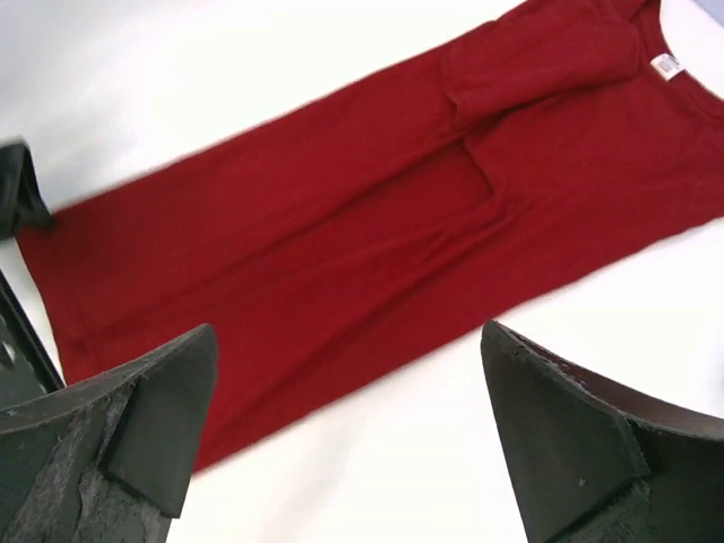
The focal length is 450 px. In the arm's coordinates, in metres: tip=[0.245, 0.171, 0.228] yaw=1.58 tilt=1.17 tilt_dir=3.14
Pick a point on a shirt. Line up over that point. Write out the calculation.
Shirt: pixel (373, 226)
Spot straight below the gripper: (344, 379)
Error right in the picture ≈ 0.023 m
Error up in the picture ≈ 0.130 m
Picture right, in the arm's axes = (cos(yaw), sin(yaw)) = (cos(1.58), sin(1.58)) = (-0.009, 1.000)
Picture up, in the arm's axes = (-sin(yaw), cos(yaw)) = (-1.000, -0.009)
Move = error right · picture right + error up · picture up = 0.023 · (-0.009, 1.000) + 0.130 · (-1.000, -0.009) = (-0.130, 0.022) m
Goal = tip + move = (0.245, 0.171) + (-0.130, 0.022) = (0.115, 0.193) m
Distance to move = √((-0.130)² + 0.022²) = 0.132 m
Lined up to begin with (within 0.02 m)? 0.132 ≥ 0.02, so no
